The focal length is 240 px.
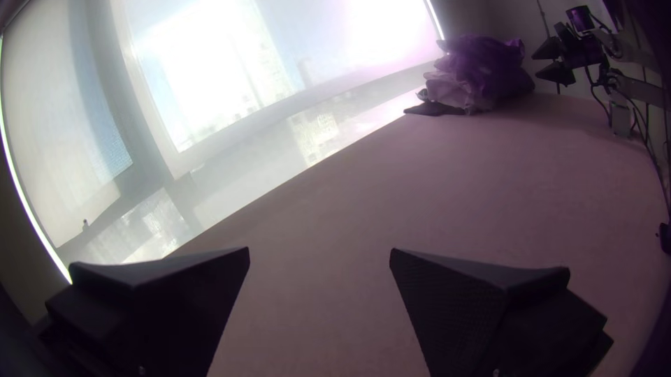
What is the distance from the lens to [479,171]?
29.0 cm

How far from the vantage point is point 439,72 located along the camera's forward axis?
0.58 m

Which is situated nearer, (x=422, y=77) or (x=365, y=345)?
(x=365, y=345)

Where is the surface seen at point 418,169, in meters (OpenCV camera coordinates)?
(0.159, -0.038, 0.360)

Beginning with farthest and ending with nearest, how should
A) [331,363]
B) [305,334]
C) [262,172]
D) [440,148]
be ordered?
[262,172], [440,148], [305,334], [331,363]

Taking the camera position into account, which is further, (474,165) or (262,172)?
(262,172)

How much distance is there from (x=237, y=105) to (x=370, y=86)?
476mm

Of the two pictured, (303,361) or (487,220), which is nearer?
(303,361)

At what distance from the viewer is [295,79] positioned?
66.9cm

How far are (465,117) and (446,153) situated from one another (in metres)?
0.22

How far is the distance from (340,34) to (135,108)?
2.235ft

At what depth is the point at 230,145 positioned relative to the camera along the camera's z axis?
626 millimetres

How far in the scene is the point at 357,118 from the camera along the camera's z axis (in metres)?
0.80

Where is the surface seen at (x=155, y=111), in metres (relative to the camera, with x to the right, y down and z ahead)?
(-0.429, -0.216, 0.503)

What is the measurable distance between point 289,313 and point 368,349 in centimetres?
9.0

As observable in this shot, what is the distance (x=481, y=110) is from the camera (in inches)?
20.01

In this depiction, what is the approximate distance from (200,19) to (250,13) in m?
0.15

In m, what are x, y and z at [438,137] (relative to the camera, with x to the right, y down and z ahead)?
(0.248, -0.116, 0.446)

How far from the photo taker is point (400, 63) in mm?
851

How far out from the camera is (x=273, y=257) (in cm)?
30.7

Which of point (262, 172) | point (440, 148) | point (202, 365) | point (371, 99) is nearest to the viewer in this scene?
point (202, 365)

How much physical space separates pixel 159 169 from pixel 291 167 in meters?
0.39

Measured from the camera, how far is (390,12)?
0.77 meters
